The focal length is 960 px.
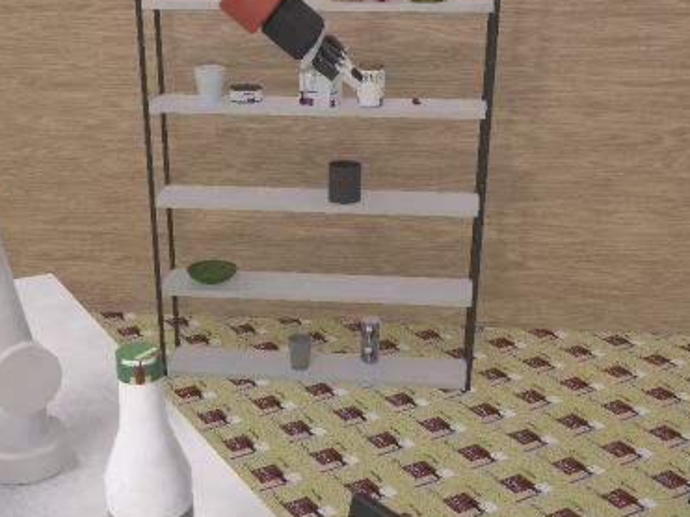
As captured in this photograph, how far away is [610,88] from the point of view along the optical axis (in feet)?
9.165

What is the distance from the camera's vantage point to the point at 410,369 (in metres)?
2.717

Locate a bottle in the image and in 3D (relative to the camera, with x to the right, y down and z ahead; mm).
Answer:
(149, 501), at (-131, 163, 627)

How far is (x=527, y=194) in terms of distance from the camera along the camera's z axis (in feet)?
9.541

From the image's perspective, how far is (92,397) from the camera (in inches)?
41.46

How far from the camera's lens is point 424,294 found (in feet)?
8.494

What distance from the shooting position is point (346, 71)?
104.4 centimetres
